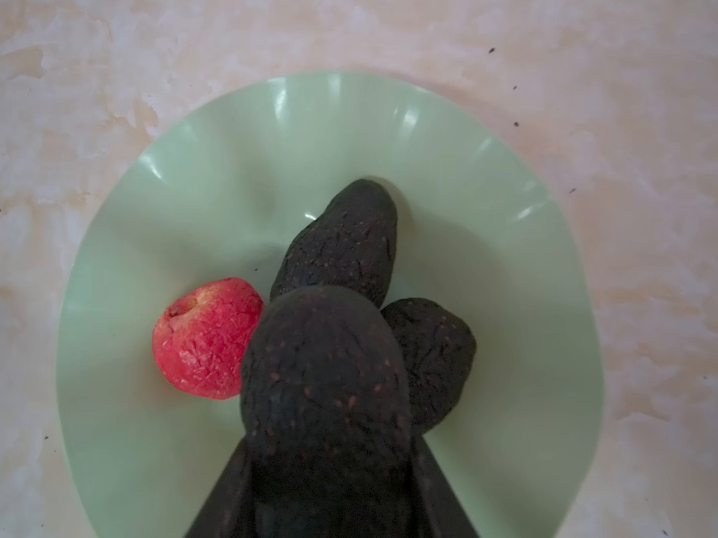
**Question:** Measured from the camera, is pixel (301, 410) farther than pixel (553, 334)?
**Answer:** nope

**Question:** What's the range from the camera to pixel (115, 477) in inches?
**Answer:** approximately 5.1 inches

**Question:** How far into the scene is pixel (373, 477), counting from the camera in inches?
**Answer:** approximately 2.9 inches

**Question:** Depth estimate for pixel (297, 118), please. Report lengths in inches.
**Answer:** approximately 6.6 inches

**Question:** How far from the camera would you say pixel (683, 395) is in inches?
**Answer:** approximately 7.7 inches

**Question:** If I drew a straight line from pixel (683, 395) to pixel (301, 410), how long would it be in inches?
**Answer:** approximately 8.8 inches

